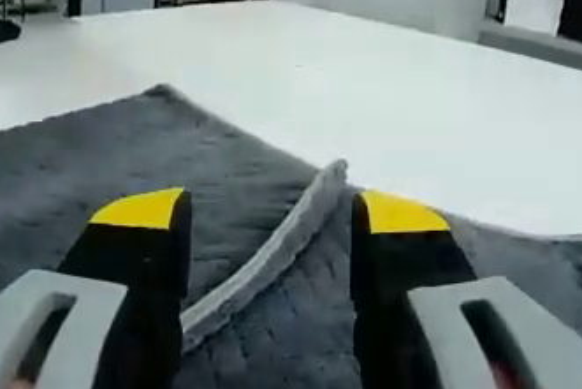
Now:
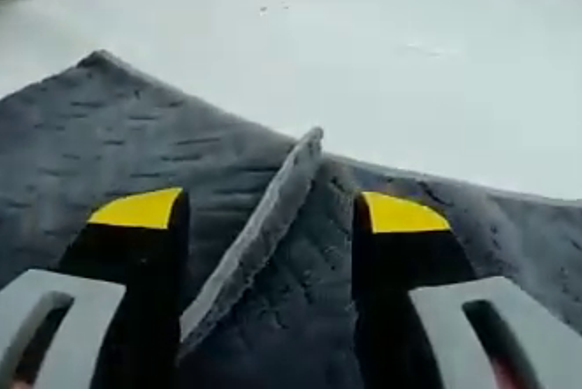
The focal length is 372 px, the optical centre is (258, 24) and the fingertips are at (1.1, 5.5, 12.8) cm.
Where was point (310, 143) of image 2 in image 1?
[336, 169]
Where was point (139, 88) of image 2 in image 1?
[200, 119]
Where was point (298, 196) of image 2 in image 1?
[316, 220]
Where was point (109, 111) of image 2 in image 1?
[177, 134]
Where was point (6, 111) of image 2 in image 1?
[79, 122]
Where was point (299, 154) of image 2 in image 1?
[326, 178]
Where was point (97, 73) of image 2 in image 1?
[162, 102]
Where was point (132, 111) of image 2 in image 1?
[197, 136]
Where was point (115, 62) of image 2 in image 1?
[177, 95]
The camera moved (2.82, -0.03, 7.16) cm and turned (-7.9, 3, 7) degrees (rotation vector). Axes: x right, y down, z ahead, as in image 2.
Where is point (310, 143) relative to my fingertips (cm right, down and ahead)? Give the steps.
Match in image 1: (336, 169)
Lens distortion: too large to triangulate
Depth by eye ≈ 18.4 cm
Right of the camera ≈ 2.7 cm
Down from the camera ≈ 6.1 cm
Offset = (right, down, depth) − fingertips = (2.7, 6.1, 18.4) − (1.1, 5.5, 12.8) = (1.6, 0.6, 5.6) cm
Would closing now pinch that exact spot? no
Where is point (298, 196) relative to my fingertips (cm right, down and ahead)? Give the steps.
Match in image 1: (316, 220)
Lens distortion: too large to triangulate
Depth by eye ≈ 16.8 cm
Right of the camera ≈ 1.9 cm
Down from the camera ≈ 8.4 cm
Offset = (right, down, depth) − fingertips = (1.9, 8.4, 16.8) − (1.1, 5.5, 12.8) = (0.8, 2.9, 4.0) cm
Would closing now pinch that exact spot? no
